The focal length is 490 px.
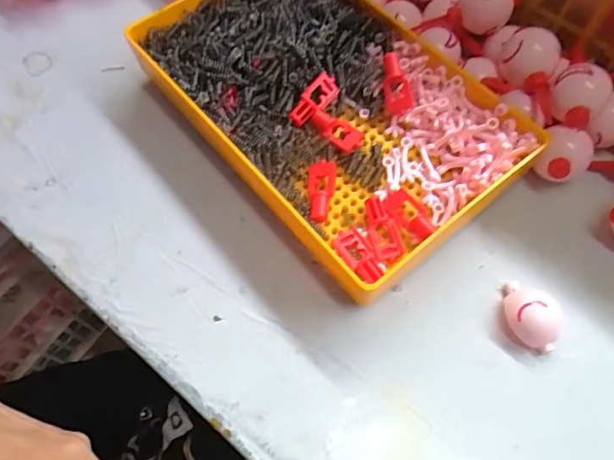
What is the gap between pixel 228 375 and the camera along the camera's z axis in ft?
0.875

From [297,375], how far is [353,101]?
0.181 metres

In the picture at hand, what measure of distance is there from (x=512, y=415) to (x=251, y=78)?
252 mm

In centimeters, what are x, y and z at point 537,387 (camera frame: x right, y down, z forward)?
(12.4, 8.4, 26.2)

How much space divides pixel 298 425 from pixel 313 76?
215 millimetres

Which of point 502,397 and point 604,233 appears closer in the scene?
point 502,397

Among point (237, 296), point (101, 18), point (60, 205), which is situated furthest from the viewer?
point (101, 18)

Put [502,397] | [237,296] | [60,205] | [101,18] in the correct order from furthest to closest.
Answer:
[101,18], [60,205], [237,296], [502,397]

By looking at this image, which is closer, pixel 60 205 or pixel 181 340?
pixel 181 340

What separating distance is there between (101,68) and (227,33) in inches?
4.52

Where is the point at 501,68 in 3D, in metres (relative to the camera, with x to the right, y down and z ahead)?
(0.123, -0.102, 0.313)

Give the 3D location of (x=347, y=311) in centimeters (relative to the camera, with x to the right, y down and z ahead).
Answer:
(2.3, 4.7, 28.2)

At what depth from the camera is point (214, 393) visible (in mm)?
263

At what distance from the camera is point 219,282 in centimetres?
29.3

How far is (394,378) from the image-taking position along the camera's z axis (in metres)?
0.264

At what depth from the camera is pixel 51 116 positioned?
0.357 meters

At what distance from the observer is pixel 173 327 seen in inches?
11.06

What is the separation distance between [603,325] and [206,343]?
0.225m

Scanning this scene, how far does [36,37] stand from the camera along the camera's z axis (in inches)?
15.54

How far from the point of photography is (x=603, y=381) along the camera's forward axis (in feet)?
0.860

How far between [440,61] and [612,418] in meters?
0.230

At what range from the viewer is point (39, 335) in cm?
91.5
